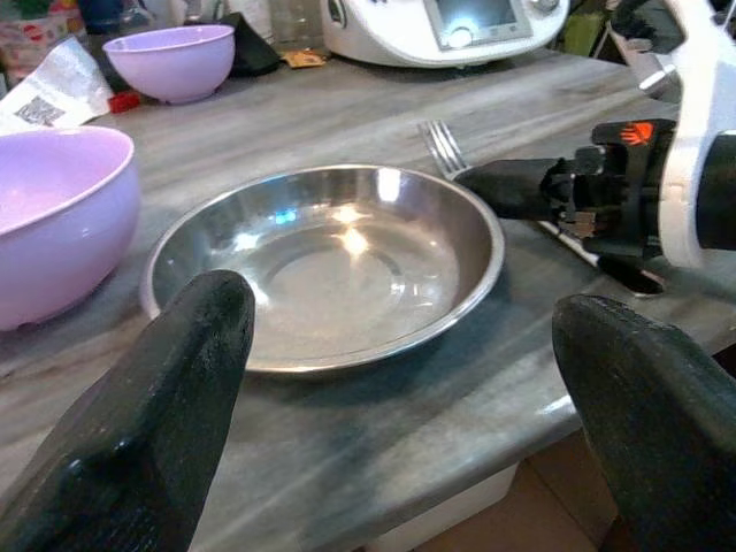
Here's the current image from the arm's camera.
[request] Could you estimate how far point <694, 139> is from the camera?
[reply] Around 0.17 meters
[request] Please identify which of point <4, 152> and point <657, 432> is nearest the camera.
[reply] Point <657, 432>
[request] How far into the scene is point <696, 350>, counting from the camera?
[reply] Around 0.07 meters
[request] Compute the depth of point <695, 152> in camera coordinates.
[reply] Around 0.17 meters
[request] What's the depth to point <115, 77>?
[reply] Around 0.53 meters
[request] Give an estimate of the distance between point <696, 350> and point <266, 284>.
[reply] Around 0.19 meters
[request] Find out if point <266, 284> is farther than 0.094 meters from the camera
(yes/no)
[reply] Yes
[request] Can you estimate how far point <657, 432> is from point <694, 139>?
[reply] Around 0.15 meters
